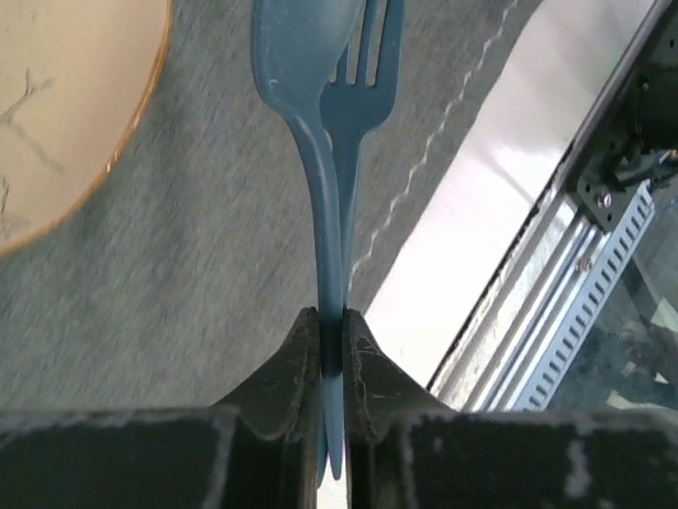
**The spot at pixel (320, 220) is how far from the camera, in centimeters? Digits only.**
11.8

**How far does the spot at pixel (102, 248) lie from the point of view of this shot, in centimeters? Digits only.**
22.9

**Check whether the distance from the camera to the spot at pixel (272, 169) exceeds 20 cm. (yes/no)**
Yes

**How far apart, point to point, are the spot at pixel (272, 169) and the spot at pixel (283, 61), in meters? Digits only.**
0.171

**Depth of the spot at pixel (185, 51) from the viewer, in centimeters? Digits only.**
23.0

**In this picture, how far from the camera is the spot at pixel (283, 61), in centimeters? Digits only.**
9.4

